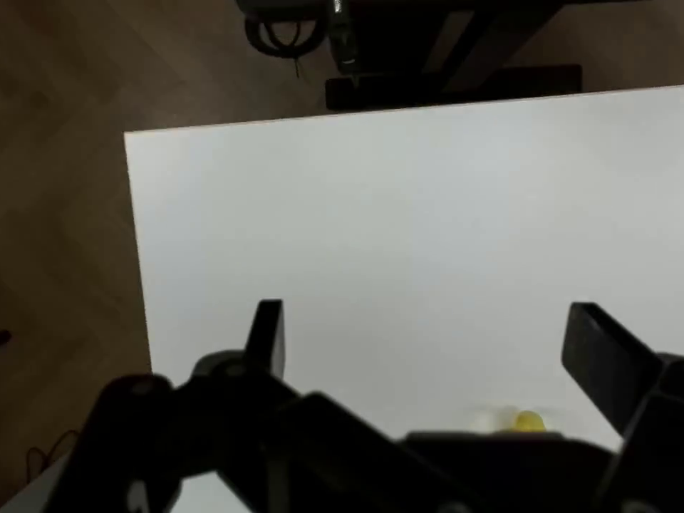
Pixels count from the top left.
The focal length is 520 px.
- closer: pixel <82, 203> or pixel <449, 310>: pixel <449, 310>
- est. distance pixel <132, 329> to pixel <43, 392>: 0.31 meters
- pixel <43, 392>/pixel <309, 184> farther from lens: pixel <43, 392>
- pixel <39, 342> z distance from camera: 1.37 meters
- pixel <132, 329> distance from lens: 1.36 meters
- pixel <11, 113> camera depth: 1.33 meters
